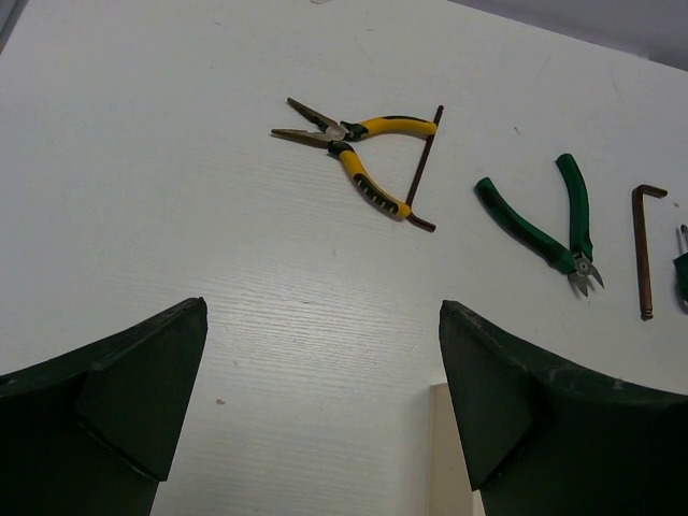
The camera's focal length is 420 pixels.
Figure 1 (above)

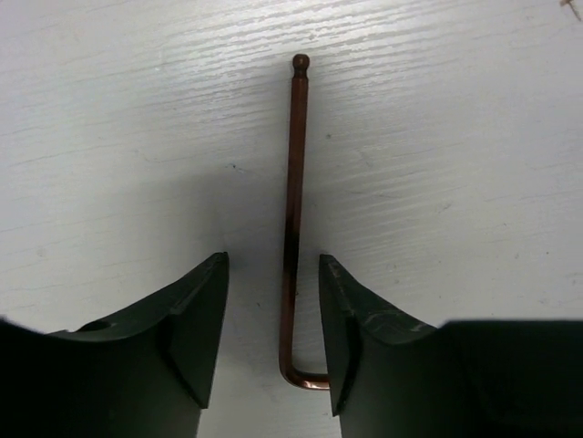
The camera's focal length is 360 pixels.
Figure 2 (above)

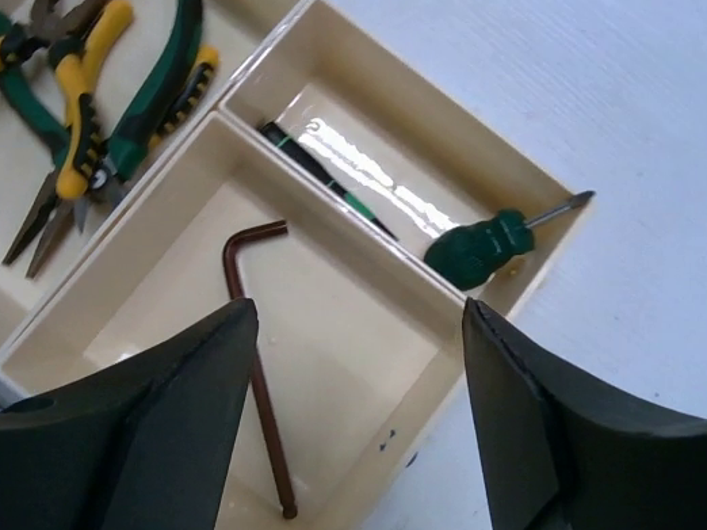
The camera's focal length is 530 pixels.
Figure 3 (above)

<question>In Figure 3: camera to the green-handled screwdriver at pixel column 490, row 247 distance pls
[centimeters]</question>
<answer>The camera is separated from the green-handled screwdriver at pixel column 490, row 247 by 26.2 cm.</answer>
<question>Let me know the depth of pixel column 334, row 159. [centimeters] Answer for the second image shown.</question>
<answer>Relative to the camera, pixel column 334, row 159 sits at a depth of 13.6 cm.</answer>
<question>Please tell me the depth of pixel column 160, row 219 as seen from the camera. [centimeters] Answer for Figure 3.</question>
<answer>The image puts pixel column 160, row 219 at a depth of 27.0 cm.</answer>
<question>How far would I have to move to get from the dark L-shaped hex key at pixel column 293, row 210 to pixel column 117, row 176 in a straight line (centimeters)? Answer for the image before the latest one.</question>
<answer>The straight-line distance between the dark L-shaped hex key at pixel column 293, row 210 and pixel column 117, row 176 is 7.1 cm.</answer>
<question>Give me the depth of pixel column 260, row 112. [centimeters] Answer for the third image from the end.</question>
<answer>Pixel column 260, row 112 appears at a camera distance of 40.9 cm.</answer>
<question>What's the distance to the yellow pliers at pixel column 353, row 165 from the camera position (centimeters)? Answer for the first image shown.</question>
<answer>In camera coordinates, the yellow pliers at pixel column 353, row 165 have a depth of 39.6 cm.</answer>
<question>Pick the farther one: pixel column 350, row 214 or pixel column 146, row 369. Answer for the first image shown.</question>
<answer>Of pixel column 350, row 214 and pixel column 146, row 369, the one with the larger depth is pixel column 350, row 214.</answer>
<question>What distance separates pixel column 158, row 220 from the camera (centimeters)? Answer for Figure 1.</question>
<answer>The image puts pixel column 158, row 220 at a depth of 35.3 cm.</answer>
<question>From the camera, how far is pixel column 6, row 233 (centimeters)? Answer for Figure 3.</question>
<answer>The distance from the camera to pixel column 6, row 233 is 30.7 cm.</answer>
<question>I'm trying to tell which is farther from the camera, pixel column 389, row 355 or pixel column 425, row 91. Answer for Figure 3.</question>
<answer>Comparing how far pixel column 389, row 355 and pixel column 425, row 91 are from the camera, the farther is pixel column 389, row 355.</answer>
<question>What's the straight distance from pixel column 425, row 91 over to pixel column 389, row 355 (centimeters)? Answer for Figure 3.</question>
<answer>The 3D distance between pixel column 425, row 91 and pixel column 389, row 355 comes to 14.5 cm.</answer>
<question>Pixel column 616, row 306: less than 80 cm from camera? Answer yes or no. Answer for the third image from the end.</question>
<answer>yes</answer>
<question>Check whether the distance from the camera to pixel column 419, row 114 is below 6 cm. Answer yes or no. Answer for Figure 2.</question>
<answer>no</answer>
